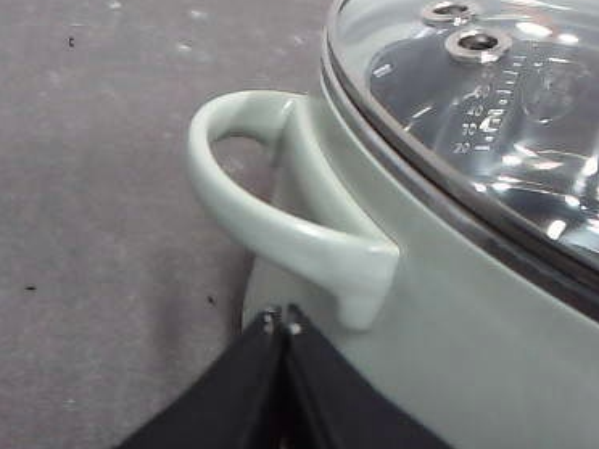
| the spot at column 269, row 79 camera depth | 50.3 centimetres |
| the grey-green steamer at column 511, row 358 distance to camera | 16.1 centimetres |
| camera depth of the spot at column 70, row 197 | 34.7 centimetres |
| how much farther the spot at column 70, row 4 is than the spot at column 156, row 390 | 26.7 centimetres |
